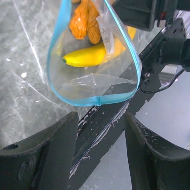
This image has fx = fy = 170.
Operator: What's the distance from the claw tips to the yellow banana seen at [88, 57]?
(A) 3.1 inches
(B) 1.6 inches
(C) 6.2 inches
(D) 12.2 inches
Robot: C
